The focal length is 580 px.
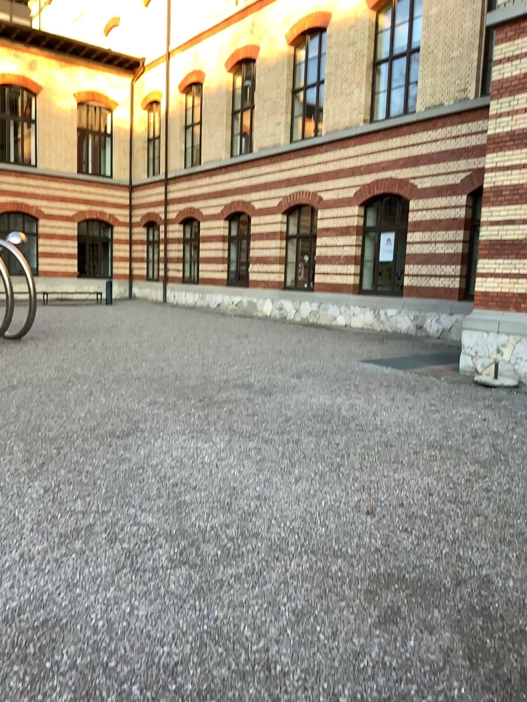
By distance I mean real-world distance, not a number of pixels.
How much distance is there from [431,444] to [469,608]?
87.3 inches

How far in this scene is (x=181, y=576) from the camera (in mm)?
2945

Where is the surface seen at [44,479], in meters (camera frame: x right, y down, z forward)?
(-1.52, 0.95, 4.05)

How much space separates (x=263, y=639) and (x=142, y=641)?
1.66 ft

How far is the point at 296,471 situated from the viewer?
436 centimetres

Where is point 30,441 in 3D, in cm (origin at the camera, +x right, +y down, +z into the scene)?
(-187, 79, 469)

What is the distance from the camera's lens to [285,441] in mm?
4906

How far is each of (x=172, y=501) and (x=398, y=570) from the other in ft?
5.05

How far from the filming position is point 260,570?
302 cm

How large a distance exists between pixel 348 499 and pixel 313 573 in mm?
999

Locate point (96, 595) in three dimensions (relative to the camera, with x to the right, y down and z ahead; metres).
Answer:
(-0.79, 1.19, 2.75)

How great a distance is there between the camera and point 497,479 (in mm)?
4230

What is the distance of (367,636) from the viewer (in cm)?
249

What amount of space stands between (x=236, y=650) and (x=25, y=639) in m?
0.88

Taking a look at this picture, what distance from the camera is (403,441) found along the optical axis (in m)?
4.90

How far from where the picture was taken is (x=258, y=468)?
439 centimetres

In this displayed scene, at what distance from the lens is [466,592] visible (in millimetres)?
2840
